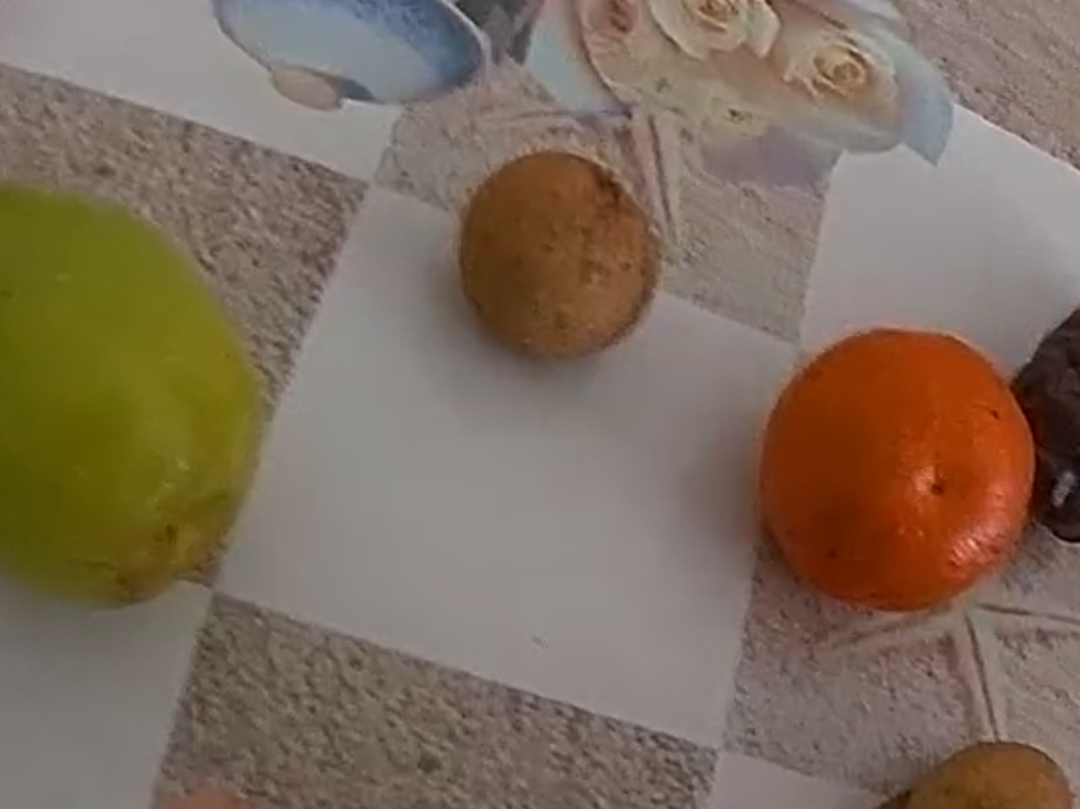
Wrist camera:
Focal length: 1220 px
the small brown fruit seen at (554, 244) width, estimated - 24 millimeters.
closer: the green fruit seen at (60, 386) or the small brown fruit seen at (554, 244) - The green fruit.
